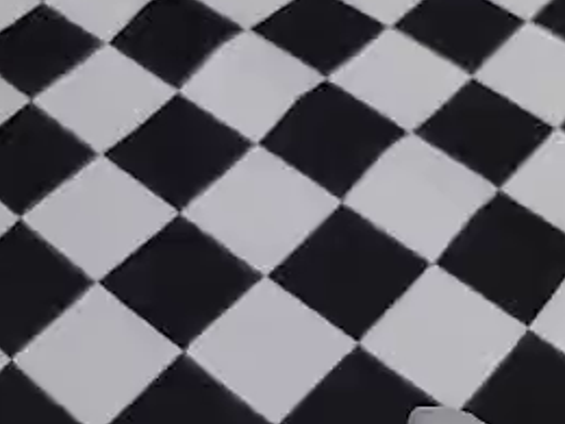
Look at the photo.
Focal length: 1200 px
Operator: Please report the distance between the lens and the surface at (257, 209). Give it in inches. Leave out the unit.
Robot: 8.3
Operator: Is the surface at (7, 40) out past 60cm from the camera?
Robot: No
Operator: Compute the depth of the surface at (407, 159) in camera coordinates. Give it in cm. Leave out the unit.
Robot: 21.7
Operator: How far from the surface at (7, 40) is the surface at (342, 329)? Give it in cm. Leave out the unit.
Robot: 9.4
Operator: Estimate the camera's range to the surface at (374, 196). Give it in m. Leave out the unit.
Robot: 0.212
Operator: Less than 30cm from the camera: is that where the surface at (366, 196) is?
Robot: Yes
